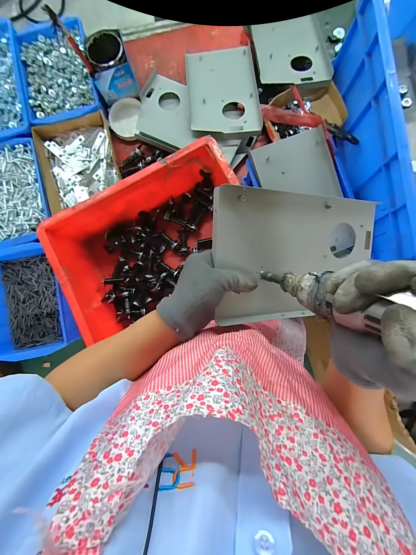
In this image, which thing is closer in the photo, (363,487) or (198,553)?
(198,553)

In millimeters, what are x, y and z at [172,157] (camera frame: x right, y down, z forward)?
(-71, -240, 470)

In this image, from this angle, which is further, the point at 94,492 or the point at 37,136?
the point at 37,136

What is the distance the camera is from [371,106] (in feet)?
1.49

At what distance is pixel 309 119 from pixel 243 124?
0.14 metres

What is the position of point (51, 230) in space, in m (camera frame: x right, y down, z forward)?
(-0.325, -0.099, 0.487)

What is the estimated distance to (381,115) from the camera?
429 mm

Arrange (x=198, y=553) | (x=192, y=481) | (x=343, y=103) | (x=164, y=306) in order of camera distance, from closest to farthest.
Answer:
(x=198, y=553)
(x=192, y=481)
(x=164, y=306)
(x=343, y=103)

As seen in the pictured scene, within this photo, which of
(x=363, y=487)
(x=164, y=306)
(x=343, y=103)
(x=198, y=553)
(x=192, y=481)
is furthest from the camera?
(x=343, y=103)

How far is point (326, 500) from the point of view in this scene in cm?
14.0

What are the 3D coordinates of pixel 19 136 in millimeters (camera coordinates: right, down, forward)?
(-459, -343, 571)

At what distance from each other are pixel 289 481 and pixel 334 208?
325mm

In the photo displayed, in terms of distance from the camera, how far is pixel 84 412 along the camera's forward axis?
189 mm

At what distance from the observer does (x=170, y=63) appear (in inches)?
25.12

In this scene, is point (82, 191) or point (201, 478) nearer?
point (201, 478)

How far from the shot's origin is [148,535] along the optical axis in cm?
11.4

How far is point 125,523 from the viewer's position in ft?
0.38

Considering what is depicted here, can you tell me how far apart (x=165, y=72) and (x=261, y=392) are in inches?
31.40

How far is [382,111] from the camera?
16.72 inches

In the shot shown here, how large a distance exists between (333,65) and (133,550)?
0.86m

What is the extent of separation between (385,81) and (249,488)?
603 millimetres

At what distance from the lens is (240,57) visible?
0.59 m

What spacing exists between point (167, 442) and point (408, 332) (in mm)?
149
